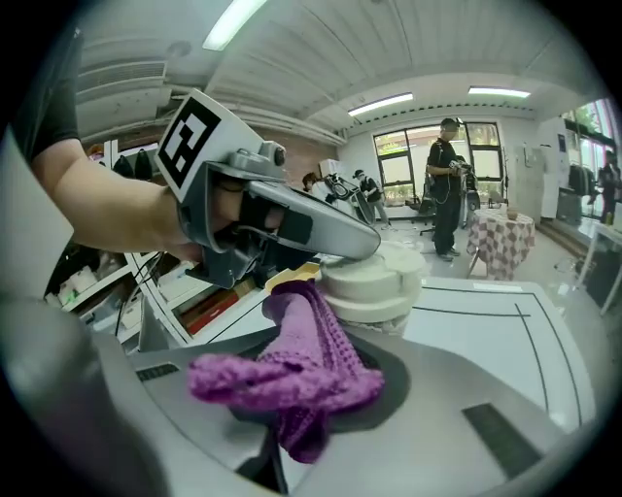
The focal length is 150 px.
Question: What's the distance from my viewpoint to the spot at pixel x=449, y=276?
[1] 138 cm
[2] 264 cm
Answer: [1] 138 cm

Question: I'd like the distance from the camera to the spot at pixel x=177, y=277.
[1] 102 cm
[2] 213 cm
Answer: [1] 102 cm

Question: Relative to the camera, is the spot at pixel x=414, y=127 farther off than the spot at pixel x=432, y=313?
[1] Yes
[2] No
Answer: [1] Yes

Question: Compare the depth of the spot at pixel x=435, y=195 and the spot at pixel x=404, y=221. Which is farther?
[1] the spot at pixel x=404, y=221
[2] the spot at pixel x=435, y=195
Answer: [1] the spot at pixel x=404, y=221

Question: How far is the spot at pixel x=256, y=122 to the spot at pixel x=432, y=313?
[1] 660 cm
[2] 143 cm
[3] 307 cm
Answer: [3] 307 cm

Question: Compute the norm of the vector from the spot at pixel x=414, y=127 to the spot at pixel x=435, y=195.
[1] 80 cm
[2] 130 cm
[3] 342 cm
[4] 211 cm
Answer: [3] 342 cm

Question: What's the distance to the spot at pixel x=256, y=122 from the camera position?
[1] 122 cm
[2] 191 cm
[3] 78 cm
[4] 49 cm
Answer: [2] 191 cm

